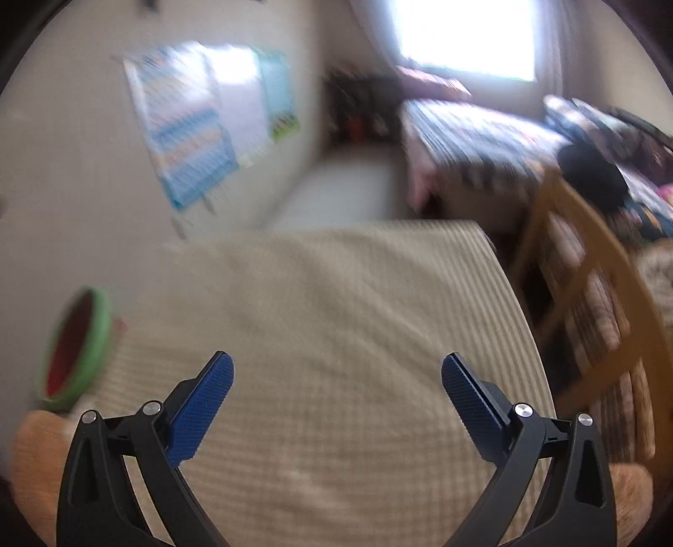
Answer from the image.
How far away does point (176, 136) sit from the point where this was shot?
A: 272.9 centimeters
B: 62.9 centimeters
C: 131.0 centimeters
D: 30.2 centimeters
B
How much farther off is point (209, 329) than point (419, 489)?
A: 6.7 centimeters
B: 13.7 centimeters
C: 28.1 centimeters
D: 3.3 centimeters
B
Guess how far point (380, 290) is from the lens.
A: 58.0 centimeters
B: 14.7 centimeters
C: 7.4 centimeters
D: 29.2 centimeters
D
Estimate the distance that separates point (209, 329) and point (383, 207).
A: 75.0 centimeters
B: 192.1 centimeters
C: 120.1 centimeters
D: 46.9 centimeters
C
